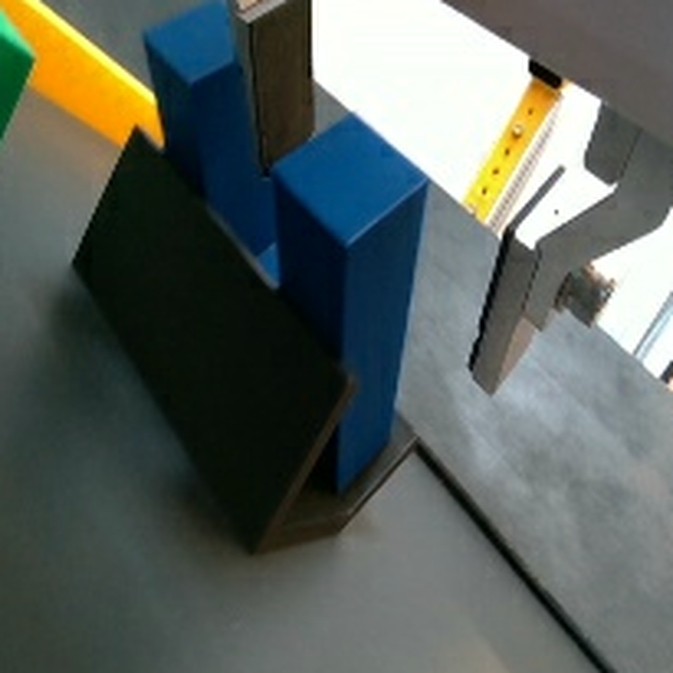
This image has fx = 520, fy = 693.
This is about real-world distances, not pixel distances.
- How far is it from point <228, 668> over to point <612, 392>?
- 37.9 centimeters
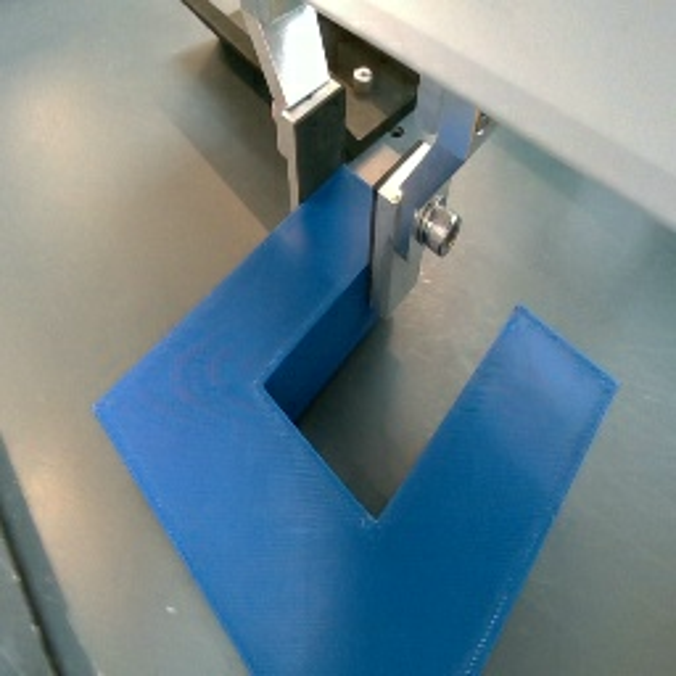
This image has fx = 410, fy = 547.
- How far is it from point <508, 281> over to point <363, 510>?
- 10.7 centimeters
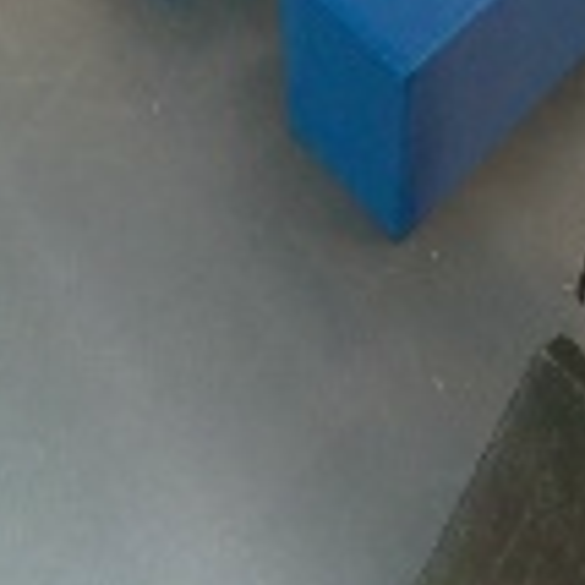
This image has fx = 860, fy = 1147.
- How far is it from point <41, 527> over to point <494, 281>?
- 7.8 centimeters
